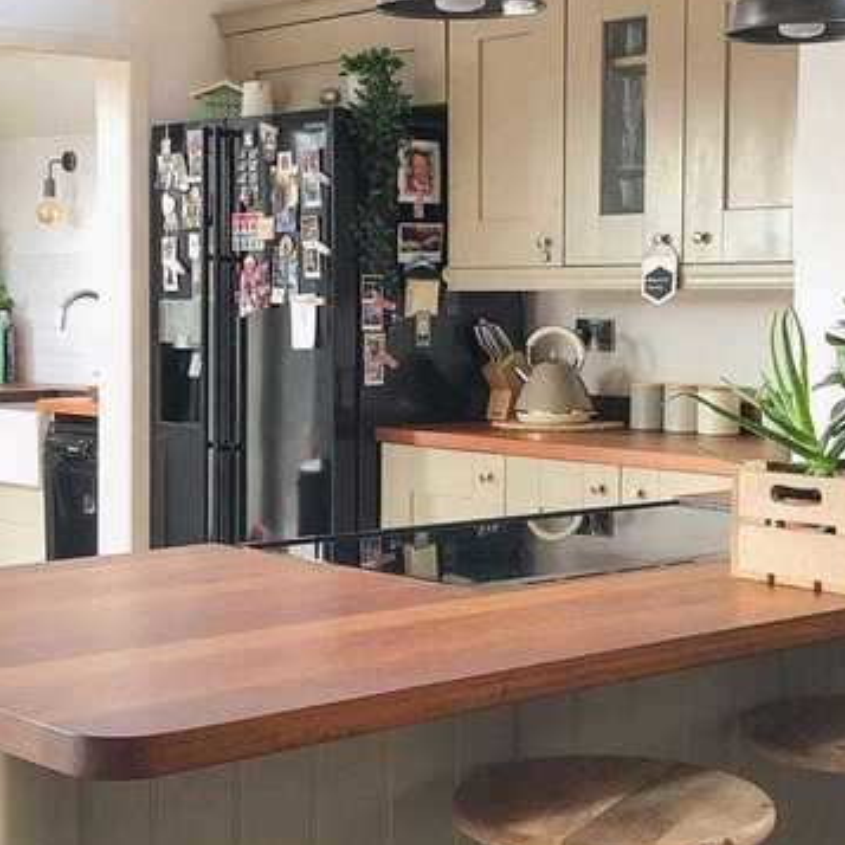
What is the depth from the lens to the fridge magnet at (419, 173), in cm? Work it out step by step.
Edge pixels: (420, 139), (419, 218)
Actual span parallel to the image plane ≈ 23.4 cm
Span in the image = √((420 − 419)² + (218 − 139)²) = 79 px
Focal length ≈ 1910 px
Distance from the camera = focal length × actual span ÷ span in the image = 1910 × 23.4 ÷ 79 = 565.7 cm
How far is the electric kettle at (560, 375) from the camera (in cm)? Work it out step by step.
Edge pixels: (555, 325), (555, 424)
Actual span parallel to the image plane ≈ 28.5 cm
Span in the image = 424 − 325 = 99 px
Distance from the camera = focal length × actual span ÷ span in the image = 1910 × 28.5 ÷ 99 = 549.8 cm
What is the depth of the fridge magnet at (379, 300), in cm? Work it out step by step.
Edge pixels: (379, 274), (379, 326)
Actual span parallel to the image plane ≈ 15.3 cm
Span in the image = 326 − 274 = 52 px
Distance from the camera = focal length × actual span ÷ span in the image = 1910 × 15.3 ÷ 52 = 562.0 cm
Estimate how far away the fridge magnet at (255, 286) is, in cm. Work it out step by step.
Edge pixels: (253, 254), (248, 318)
Actual span parallel to the image plane ≈ 19.4 cm
Span in the image = √((253 − 248)² + (318 − 254)²) = 64 px
Distance from the camera = focal length × actual span ÷ span in the image = 1910 × 19.4 ÷ 64 = 579.0 cm
